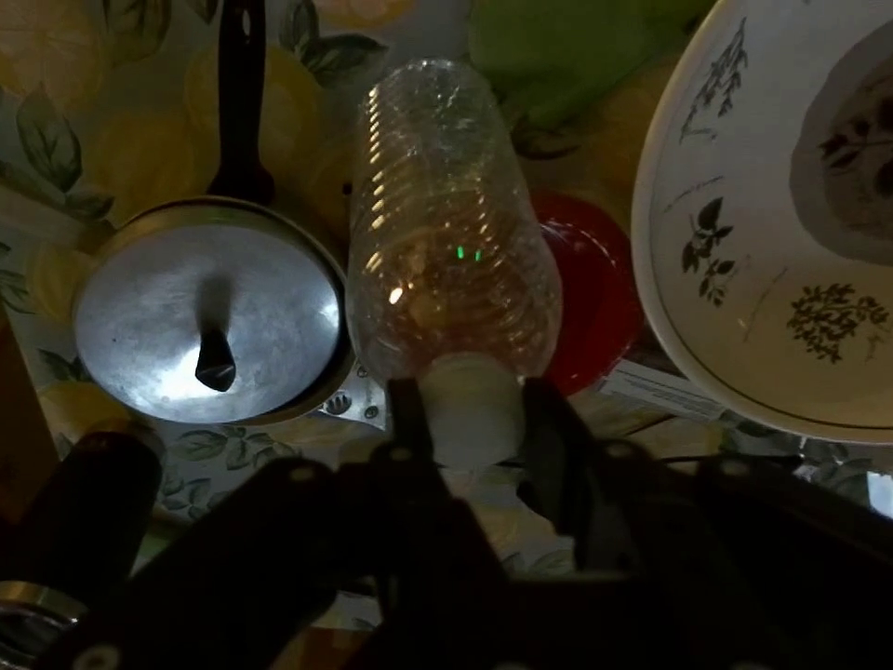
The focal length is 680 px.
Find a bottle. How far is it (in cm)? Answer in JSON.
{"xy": [449, 213], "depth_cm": 19.5}
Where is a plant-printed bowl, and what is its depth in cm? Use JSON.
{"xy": [756, 219], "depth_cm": 38.1}
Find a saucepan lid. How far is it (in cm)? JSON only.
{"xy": [273, 326], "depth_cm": 38.9}
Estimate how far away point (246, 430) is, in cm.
52.7
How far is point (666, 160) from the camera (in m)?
0.324
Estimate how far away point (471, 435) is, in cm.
15.9
